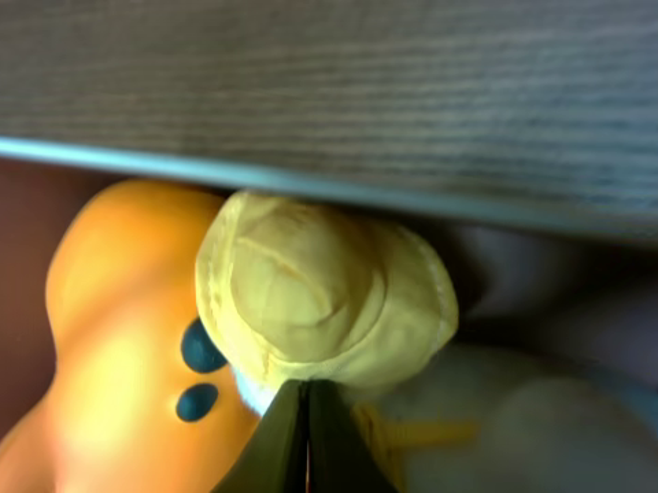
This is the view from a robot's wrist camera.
Input: How far is the orange toy from the end effector fingertips?
(A) 33 millimeters
(B) 15 millimeters
Output: A
